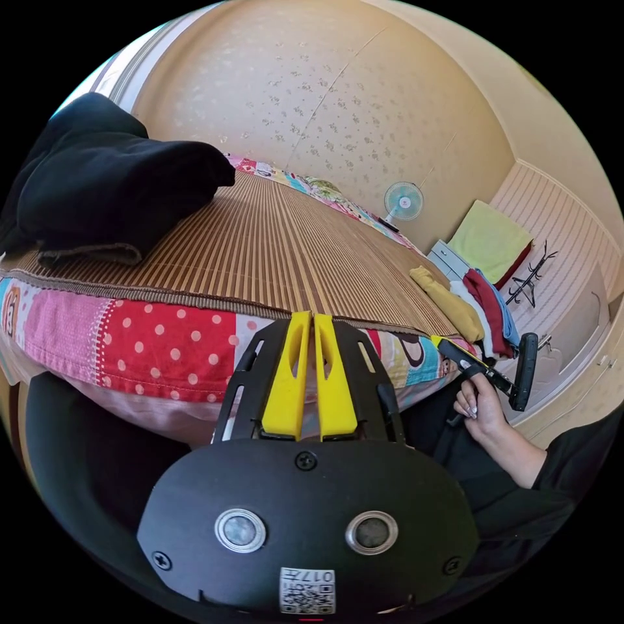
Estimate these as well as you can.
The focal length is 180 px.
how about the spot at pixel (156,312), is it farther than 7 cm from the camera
Yep
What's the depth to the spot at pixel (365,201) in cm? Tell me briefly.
Estimated at 170.0 cm.
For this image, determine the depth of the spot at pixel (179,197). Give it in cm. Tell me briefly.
Estimated at 23.4 cm.
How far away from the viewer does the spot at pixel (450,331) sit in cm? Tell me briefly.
About 49.8 cm.
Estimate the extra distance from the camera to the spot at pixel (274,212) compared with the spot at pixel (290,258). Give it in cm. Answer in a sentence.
That's about 14.8 cm.
